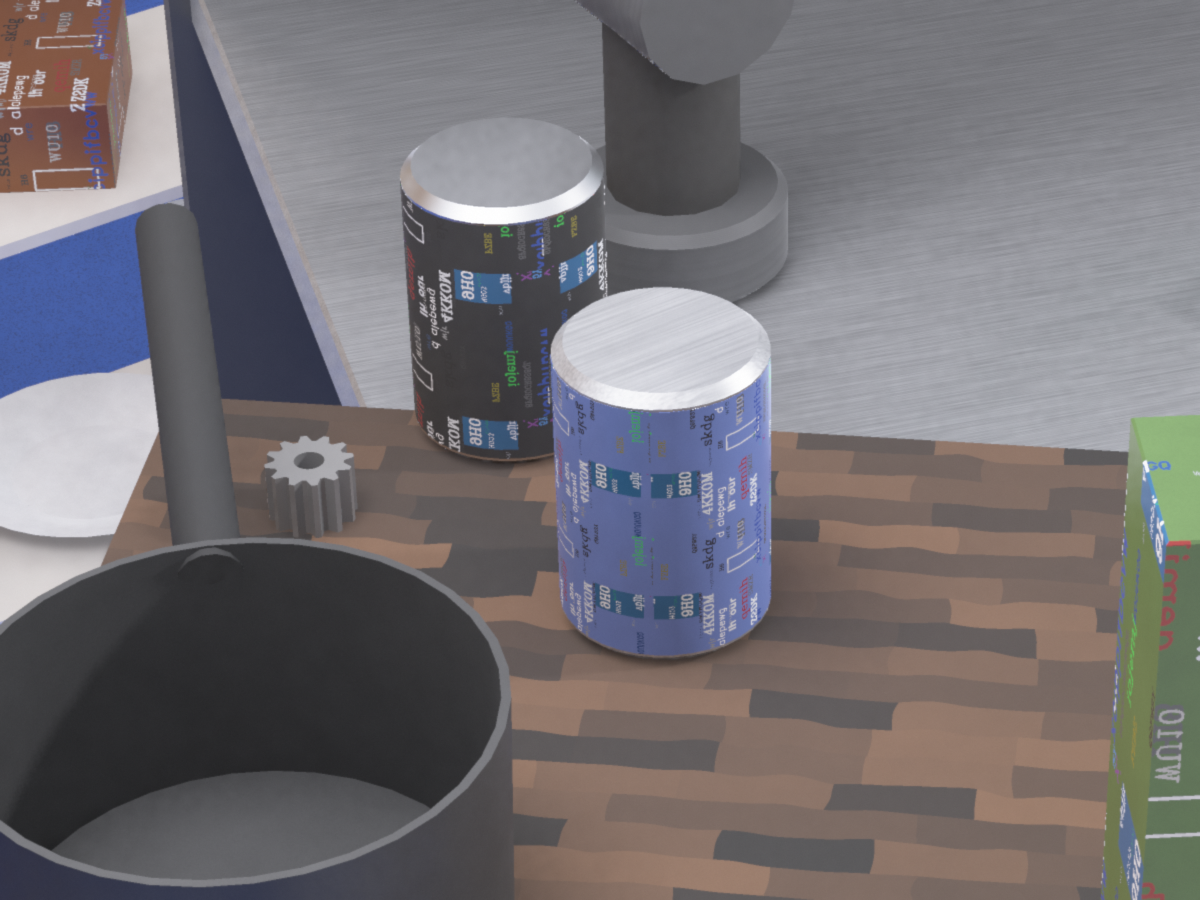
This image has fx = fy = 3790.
Question: If I'm looking through this camera, how far away is the point at (393, 626) in feet? A rough figure will do. Write numbers in words.
Answer: four feet

Question: Where along the depth axis is the can @ (663, 471), counting from the camera in feet? A rough figure will do. Write numbers in words.
Answer: four feet

Question: Does the gap between the lens and the gear @ (311, 486) exceed 2.5 feet? Yes or no?
Answer: yes

Question: From this vantage point, how far off is the point at (706, 440) in feet? A rough figure will do. Write numbers in words.
Answer: four feet

Question: Has the point at (324, 38) got more than 10 feet of space between it and the camera? Yes or no?
Answer: no

Question: How far from the gear @ (311, 486) is the point at (483, 110) in feet? A rough figure will do. Write numbers in words.
Answer: one foot

Question: The point at (200, 393) and the point at (483, 110): which one is nearer to the camera?
Answer: the point at (200, 393)

